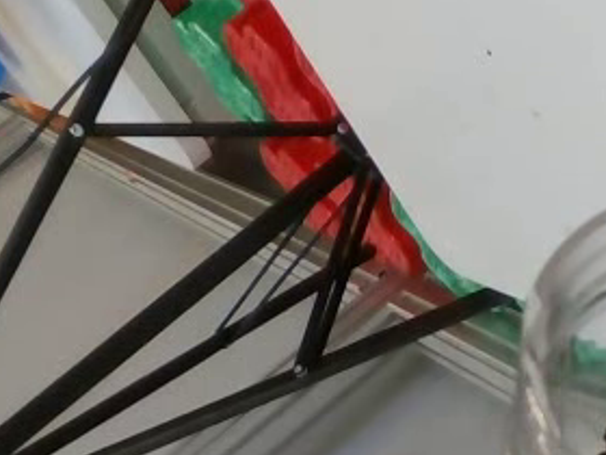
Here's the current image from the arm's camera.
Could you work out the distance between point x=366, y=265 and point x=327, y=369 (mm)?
378
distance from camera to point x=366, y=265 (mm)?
1277
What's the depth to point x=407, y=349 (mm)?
1228
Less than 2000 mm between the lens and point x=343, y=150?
yes
